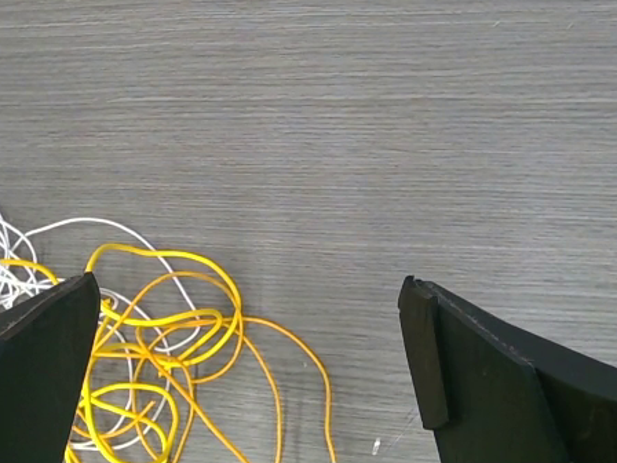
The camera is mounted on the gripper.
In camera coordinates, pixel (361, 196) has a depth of 30.0 centimeters.
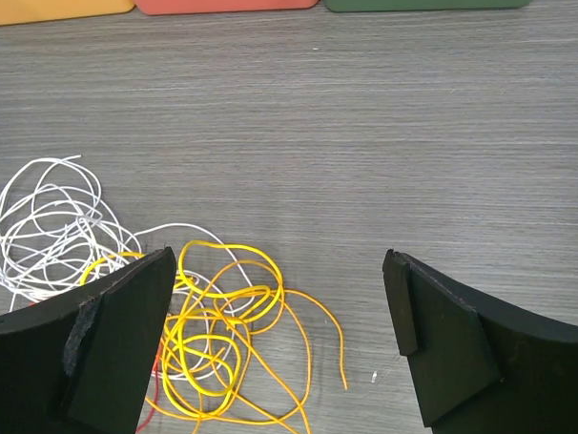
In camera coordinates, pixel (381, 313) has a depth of 28.8 centimeters.
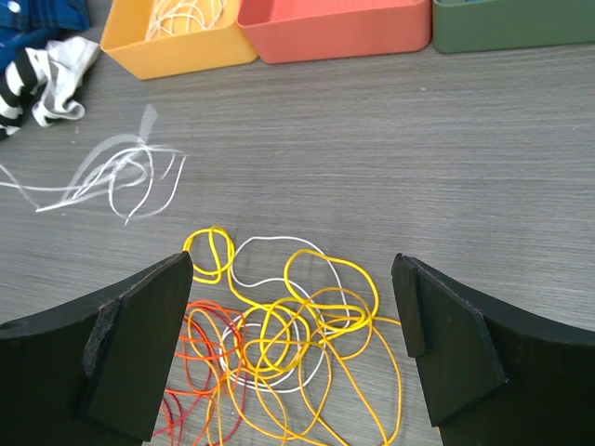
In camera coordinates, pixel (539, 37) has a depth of 29.7 centimeters.
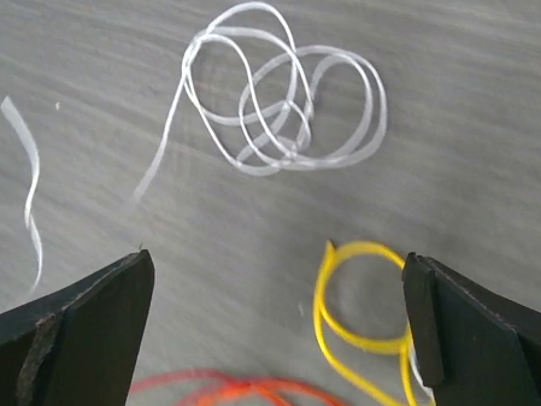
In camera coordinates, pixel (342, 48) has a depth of 23.1 centimeters.
